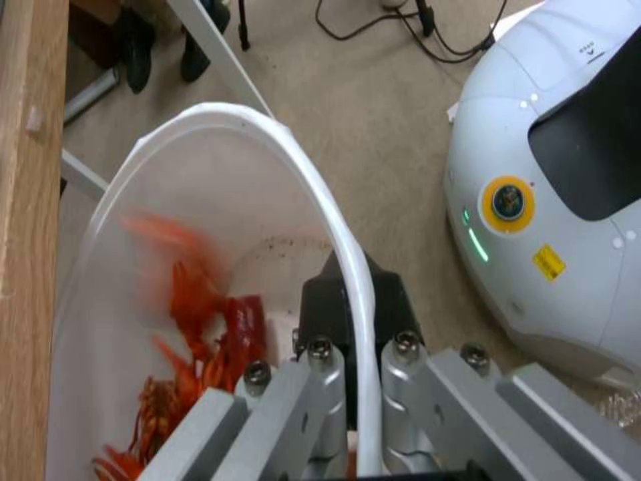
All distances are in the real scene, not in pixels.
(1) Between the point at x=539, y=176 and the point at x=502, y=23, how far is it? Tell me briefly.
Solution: Somewhere around 55.7 cm.
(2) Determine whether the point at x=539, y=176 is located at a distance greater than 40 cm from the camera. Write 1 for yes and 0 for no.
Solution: 1
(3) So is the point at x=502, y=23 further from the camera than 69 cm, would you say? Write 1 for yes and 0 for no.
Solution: 1
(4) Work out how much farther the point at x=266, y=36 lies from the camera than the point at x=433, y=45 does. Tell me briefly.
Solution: By about 26.3 cm.
